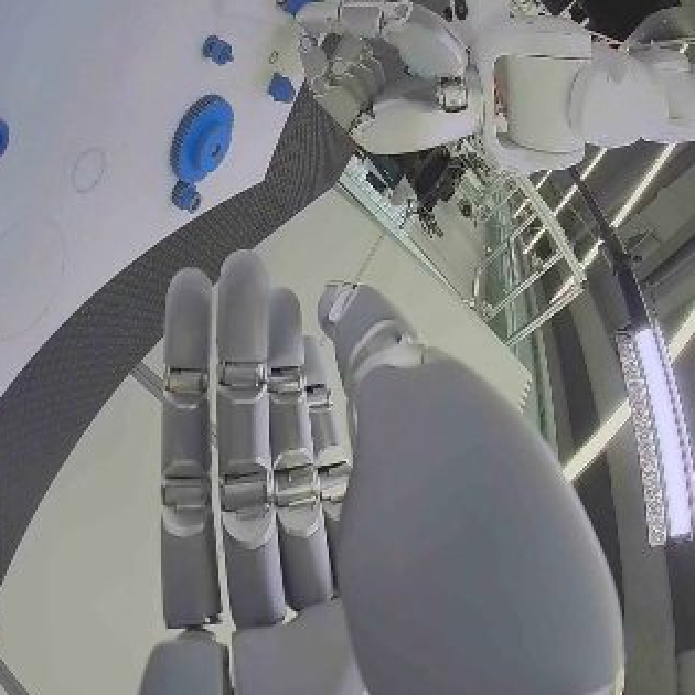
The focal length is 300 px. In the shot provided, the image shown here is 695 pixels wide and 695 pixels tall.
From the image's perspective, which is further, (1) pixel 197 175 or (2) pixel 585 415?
(2) pixel 585 415

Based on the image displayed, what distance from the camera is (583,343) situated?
7.722ft

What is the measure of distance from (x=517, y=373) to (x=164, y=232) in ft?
4.664

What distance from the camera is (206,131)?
21.3 centimetres

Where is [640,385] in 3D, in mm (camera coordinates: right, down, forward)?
(602, 32, 429)

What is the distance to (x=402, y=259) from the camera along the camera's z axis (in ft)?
4.222

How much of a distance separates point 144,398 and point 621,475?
9.110 ft

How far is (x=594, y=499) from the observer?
1.653m

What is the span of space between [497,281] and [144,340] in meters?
3.026

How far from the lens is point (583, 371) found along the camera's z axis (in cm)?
221.5

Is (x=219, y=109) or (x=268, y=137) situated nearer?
(x=219, y=109)

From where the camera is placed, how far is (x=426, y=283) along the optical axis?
4.190ft

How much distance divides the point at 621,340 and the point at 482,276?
7.952 feet

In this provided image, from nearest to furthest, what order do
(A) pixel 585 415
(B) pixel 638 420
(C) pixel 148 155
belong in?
(C) pixel 148 155, (B) pixel 638 420, (A) pixel 585 415

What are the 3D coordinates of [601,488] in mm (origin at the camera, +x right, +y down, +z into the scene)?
(1965, 805, 1666)

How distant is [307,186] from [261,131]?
29.3cm

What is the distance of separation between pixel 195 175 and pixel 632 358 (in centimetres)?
77.7

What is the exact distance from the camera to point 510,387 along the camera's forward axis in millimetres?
1272

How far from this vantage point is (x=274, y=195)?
477mm

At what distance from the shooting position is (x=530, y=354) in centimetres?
259.9

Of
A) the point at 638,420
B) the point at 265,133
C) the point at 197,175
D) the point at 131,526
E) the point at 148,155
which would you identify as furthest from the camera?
the point at 131,526

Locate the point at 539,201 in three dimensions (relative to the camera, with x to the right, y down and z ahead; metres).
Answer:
(0.855, -0.578, 1.167)

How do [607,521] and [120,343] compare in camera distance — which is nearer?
[120,343]
